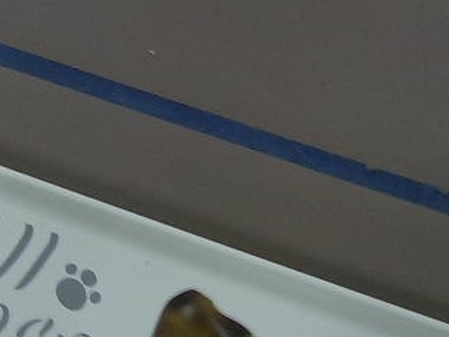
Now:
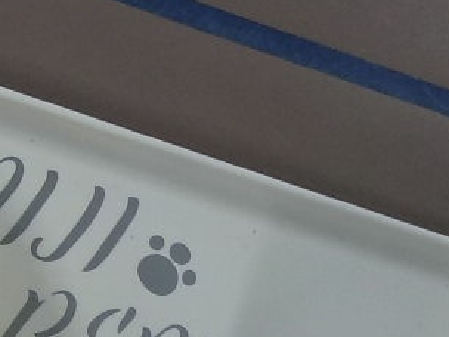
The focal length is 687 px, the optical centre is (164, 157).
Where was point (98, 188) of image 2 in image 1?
[28, 226]
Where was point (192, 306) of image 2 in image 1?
[97, 320]
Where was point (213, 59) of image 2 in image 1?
[123, 126]
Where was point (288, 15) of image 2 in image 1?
[185, 90]
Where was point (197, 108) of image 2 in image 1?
[108, 164]
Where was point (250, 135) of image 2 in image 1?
[149, 186]
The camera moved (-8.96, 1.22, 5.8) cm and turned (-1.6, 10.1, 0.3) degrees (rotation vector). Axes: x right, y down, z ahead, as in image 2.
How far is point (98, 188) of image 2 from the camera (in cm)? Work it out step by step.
Same point in image 1: (28, 226)
Lens distortion: small
With the camera's turn undone = (28, 226) rotated by (1.6, -10.1, -0.3) degrees = (-103, 211)
Disparity in x = -103 - 98 = -201 px
Pixels from centre = -103 - 164 = -267 px
Depth = (focal length · move right - pixels from centre · move ahead) / disparity = (687 · (-8.96) - (-267) · 5.8) / (-201) = (-6155.52 - (-1548.6)) / (-201) = -4606.92 / (-201) = 22.9 cm
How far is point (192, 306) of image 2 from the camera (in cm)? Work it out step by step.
Same point in image 1: (97, 320)
Lens distortion: small
With the camera's turn undone = (97, 320) rotated by (1.6, -10.1, -0.3) degrees = (-27, 306)
Disparity in x = -27 - 192 = -219 px
Pixels from centre = -27 - 164 = -191 px
Depth = (focal length · move right - pixels from centre · move ahead) / disparity = (687 · (-8.96) - (-191) · 5.8) / (-219) = (-6155.52 - (-1107.8)) / (-219) = -5047.72 / (-219) = 23.0 cm
